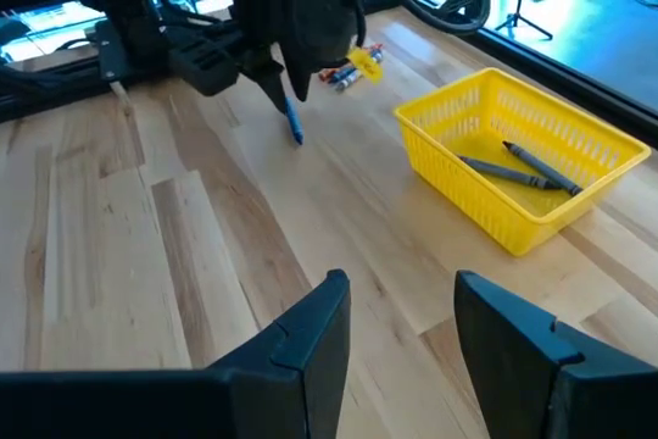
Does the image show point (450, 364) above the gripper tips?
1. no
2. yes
1.
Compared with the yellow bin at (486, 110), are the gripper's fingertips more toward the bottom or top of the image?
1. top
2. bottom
2.
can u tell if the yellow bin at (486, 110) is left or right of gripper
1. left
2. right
2.
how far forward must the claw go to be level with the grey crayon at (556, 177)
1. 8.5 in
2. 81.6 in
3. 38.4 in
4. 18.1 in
1.
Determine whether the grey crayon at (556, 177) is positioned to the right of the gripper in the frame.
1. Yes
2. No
1.
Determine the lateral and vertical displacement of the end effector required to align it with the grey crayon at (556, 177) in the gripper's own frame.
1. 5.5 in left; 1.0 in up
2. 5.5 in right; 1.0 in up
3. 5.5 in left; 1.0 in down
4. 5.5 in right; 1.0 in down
4.
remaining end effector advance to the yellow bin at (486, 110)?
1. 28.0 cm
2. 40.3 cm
1.
